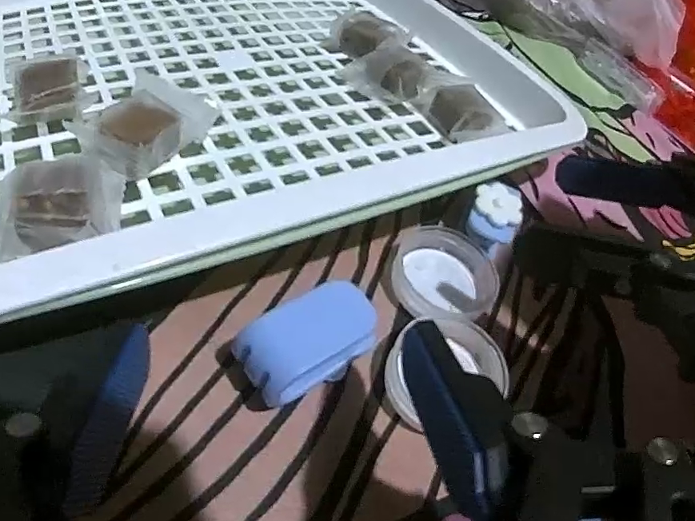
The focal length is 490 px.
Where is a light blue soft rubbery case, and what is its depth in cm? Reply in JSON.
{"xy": [302, 343], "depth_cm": 12.4}
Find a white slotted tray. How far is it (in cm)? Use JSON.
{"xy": [302, 155], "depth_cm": 19.8}
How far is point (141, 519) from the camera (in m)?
0.104
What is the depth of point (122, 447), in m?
0.117
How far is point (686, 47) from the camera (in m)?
0.335
